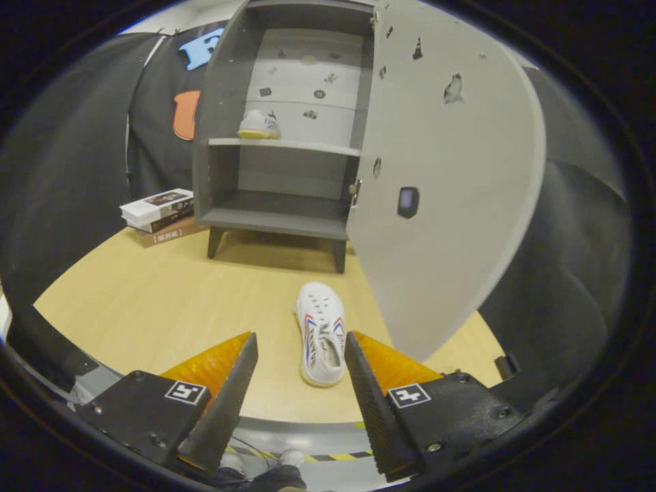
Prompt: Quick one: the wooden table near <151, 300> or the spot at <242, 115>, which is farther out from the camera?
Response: spot at <242, 115>

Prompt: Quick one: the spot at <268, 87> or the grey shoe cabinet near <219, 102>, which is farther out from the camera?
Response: spot at <268, 87>

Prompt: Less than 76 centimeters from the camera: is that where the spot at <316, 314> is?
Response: Yes.

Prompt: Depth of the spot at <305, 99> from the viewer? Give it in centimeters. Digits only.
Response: 55.5

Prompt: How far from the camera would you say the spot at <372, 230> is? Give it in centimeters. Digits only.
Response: 37.5

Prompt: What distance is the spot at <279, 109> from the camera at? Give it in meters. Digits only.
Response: 0.565

